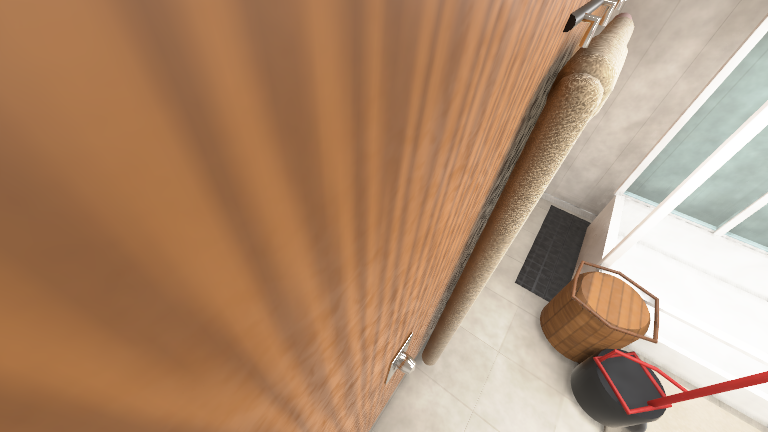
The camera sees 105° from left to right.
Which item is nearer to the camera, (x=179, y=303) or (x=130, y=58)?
(x=130, y=58)

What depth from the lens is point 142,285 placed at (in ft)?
0.353

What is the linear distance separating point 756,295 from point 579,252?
136.5 cm

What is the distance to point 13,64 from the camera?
6.1cm

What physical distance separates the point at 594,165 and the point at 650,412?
2.105 meters

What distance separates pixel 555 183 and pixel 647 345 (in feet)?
5.549

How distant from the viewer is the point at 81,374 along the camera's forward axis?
0.105m

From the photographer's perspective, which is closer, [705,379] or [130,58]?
[130,58]

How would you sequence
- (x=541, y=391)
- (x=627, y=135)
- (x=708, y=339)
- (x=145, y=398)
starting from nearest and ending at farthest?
(x=145, y=398) < (x=541, y=391) < (x=708, y=339) < (x=627, y=135)

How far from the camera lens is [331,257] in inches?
8.81

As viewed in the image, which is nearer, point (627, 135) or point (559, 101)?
point (559, 101)

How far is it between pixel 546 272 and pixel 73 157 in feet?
9.937

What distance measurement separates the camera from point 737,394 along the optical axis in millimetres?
1921

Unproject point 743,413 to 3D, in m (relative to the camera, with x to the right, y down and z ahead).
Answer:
(2.399, 1.318, 1.968)

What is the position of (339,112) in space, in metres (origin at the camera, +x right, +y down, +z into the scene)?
(-0.023, -0.053, 0.151)

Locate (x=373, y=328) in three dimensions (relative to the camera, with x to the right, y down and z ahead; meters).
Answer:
(-0.017, 0.179, 0.468)

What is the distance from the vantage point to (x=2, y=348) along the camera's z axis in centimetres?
8.2

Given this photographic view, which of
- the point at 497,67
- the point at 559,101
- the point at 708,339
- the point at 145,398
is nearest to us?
the point at 145,398

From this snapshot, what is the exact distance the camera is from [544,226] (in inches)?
119.85

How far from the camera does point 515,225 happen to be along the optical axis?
886 mm

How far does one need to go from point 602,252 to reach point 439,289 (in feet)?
5.983

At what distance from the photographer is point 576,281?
1.951 meters

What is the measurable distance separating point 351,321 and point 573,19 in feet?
2.244
